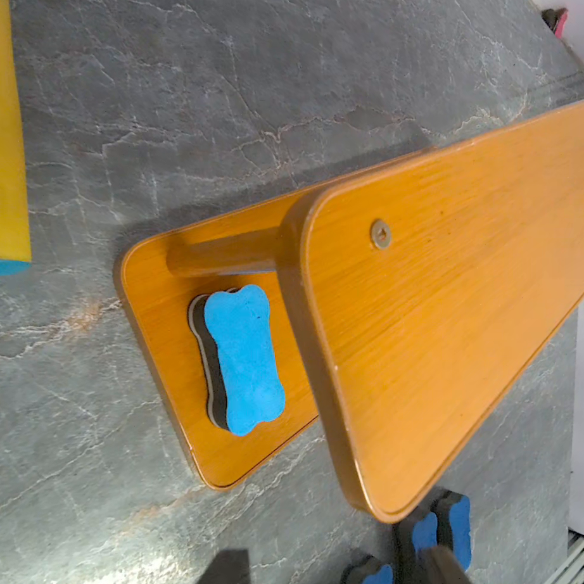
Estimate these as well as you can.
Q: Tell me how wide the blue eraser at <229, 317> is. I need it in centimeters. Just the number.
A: 3.6
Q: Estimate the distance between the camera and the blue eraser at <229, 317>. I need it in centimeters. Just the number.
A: 21.6
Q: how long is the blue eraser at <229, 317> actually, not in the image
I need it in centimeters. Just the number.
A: 6.9
